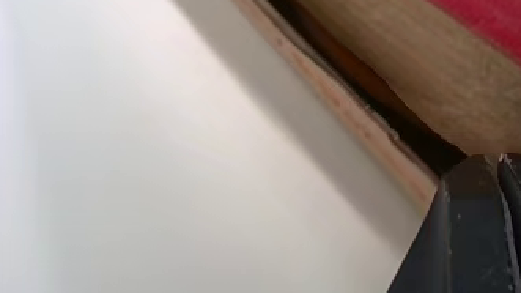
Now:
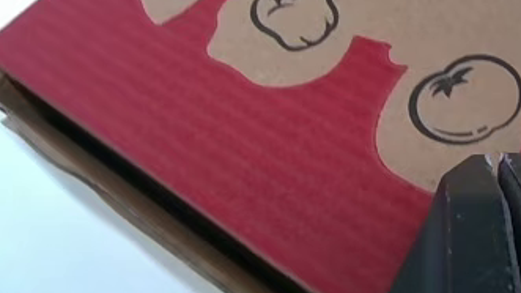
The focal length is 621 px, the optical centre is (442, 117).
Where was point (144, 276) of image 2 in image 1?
[177, 38]
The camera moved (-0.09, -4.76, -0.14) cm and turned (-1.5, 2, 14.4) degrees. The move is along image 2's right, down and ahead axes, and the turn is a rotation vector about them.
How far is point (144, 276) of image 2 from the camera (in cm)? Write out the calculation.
Same point in image 1: (177, 38)
Lens distortion: small
With the camera's turn undone = (177, 38) rotated by (1.5, -2, -14.4) degrees = (137, 93)
Parallax in y = 93 − 276 = -183 px
Pixels from centre = 93 − 117 = -24 px
Depth = (focal length × move down − pixels from centre × move ahead) / parallax = (621 × (-4.76) − (-24) × (-0.14)) / (-183) = (-2955.96 − 3.36) / (-183) = -2959.32 / (-183) = 16.2 cm
